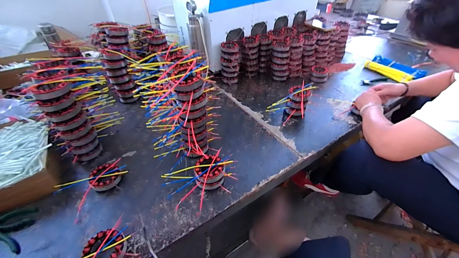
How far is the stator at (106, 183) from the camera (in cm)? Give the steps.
Edges: (65, 188), (121, 157)
Real span ~ 19.1 cm
Span in the image = sqrt((121 - 65)**2 + (188 - 157)**2) = 64 px
Focal length ~ 210 px
Depth = focal length * real span / span in the image = 210 * 19.1 / 64 = 62.7 cm
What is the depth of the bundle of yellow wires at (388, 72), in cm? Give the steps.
Edges: (364, 63), (411, 80)
Real span ~ 26.1 cm
Span in the image = sqrt((411 - 364)**2 + (80 - 63)**2) = 50 px
Depth = focal length * real span / span in the image = 210 * 26.1 / 50 = 109.6 cm
